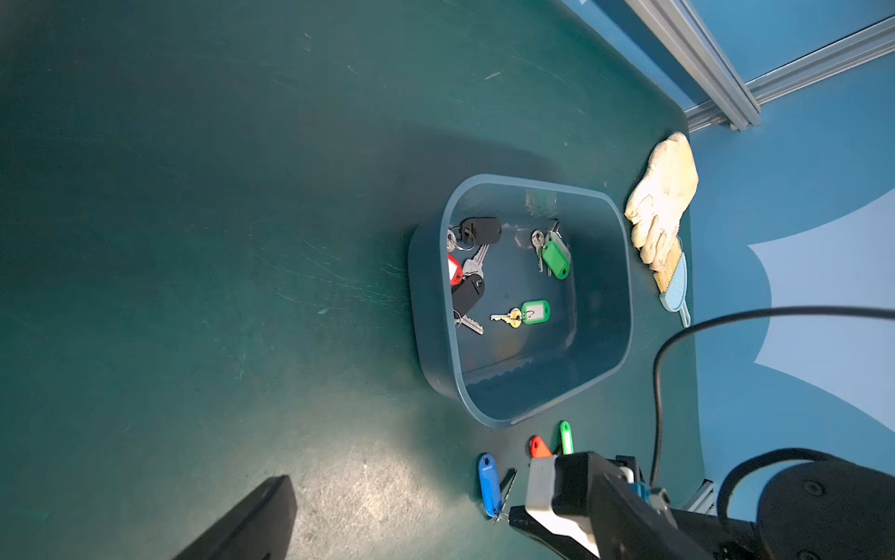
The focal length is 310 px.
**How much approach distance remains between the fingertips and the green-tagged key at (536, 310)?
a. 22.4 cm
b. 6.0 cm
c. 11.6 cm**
a. 22.4 cm

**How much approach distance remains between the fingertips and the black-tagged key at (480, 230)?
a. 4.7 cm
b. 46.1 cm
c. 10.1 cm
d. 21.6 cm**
d. 21.6 cm

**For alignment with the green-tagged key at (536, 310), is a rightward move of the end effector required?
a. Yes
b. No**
a. Yes

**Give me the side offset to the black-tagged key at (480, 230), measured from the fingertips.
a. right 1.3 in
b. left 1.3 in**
a. right 1.3 in

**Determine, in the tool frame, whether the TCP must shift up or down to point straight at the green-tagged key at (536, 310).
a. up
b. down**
b. down

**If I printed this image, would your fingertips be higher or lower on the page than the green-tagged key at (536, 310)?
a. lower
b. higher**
a. lower

